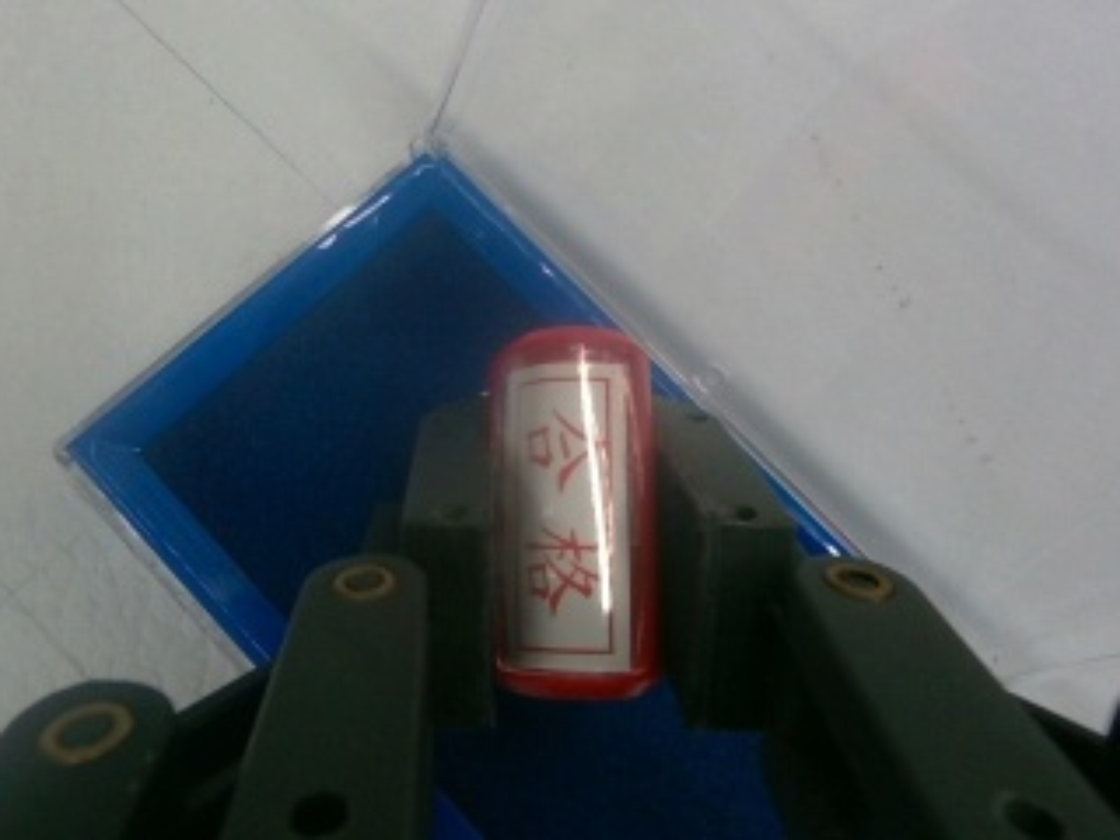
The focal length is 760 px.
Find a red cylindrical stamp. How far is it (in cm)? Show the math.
Pixel: (572, 376)
Edge pixels: (570, 327), (577, 698)
Apparent span = √((577 − 570)² + (698 − 327)²) = 371 px
Physical span ≈ 4.3 cm
Depth = focal length × physical span ÷ apparent span = 760 × 4.3 ÷ 371 = 8.8 cm
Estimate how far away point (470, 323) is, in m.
0.136
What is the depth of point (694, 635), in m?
0.078
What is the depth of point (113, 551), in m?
0.136
